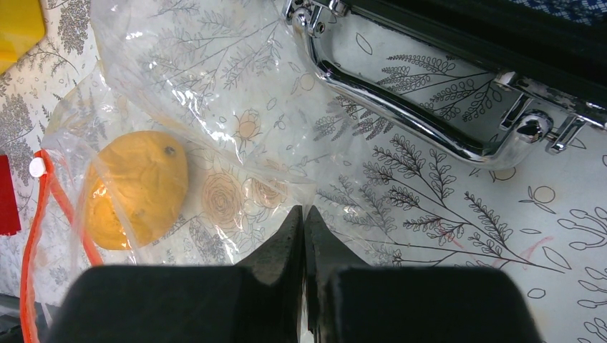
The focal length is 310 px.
How much distance separates the camera from the spot at (376, 162)? Answer in a sentence.
The range from the camera to the spot at (376, 162) is 15.3 cm.
Which of these is closer to the viewer: the spot at (577, 270) or the spot at (145, 163)? Answer in a sentence.
Comparing the spot at (577, 270) and the spot at (145, 163), the smaller distance from the camera belongs to the spot at (577, 270).
How much greater is the camera distance to the spot at (99, 69) than to the spot at (302, 163)? Answer in a sentence.
The extra depth of the spot at (99, 69) over the spot at (302, 163) is 8.6 cm.
